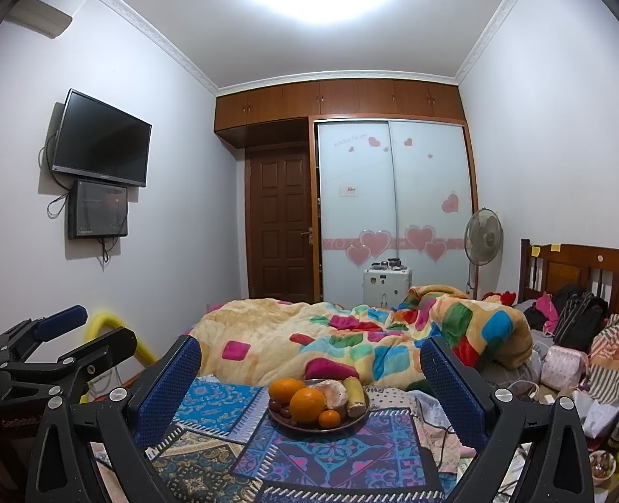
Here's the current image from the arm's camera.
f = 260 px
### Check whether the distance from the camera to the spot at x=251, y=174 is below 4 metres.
yes

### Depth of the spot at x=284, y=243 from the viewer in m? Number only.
3.03

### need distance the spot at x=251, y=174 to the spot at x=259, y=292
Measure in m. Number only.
1.44

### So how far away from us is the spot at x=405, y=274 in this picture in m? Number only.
1.85

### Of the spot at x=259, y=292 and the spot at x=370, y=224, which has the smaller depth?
spot at x=370, y=224

